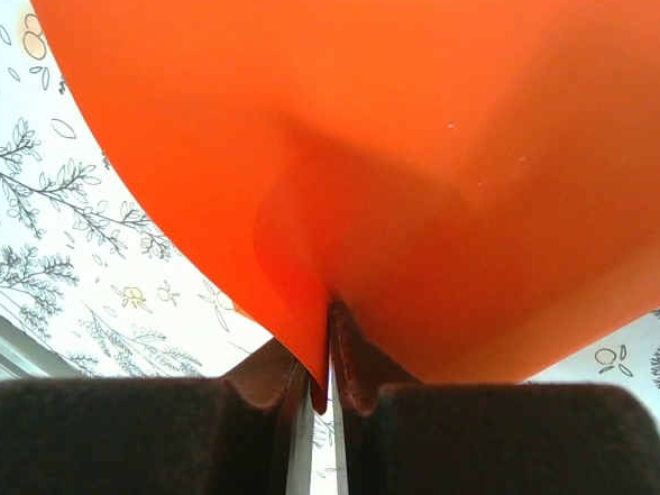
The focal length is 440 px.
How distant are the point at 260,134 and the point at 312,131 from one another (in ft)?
0.052

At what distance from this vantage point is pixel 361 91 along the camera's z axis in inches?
4.69

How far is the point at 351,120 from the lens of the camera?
4.83 inches

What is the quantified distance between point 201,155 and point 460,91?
0.078 m

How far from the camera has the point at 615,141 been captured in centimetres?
10.7

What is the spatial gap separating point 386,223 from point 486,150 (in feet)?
0.111

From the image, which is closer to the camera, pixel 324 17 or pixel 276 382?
pixel 276 382

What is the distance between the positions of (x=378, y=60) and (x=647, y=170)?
0.236 ft

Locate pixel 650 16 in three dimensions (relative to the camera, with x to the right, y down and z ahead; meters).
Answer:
(0.070, -0.051, 0.097)

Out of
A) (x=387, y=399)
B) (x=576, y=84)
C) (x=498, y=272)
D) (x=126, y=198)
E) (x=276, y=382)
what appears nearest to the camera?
(x=387, y=399)

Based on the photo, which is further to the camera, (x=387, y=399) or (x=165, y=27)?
(x=165, y=27)

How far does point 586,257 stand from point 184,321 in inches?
5.52

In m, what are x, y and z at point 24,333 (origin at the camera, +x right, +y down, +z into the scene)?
(-0.145, 0.041, 0.206)

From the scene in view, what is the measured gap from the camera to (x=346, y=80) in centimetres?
11.9

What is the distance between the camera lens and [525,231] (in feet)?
0.398

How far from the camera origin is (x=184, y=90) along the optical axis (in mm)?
131

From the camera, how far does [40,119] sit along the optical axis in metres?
0.156

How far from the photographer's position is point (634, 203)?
111 mm

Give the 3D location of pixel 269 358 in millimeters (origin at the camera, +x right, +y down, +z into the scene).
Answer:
(-13, 23, 92)

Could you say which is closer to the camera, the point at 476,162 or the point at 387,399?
the point at 387,399

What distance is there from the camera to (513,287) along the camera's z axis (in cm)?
12.8

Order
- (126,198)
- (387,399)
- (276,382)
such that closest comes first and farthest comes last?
(387,399)
(276,382)
(126,198)

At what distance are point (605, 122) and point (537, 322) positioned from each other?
0.189ft
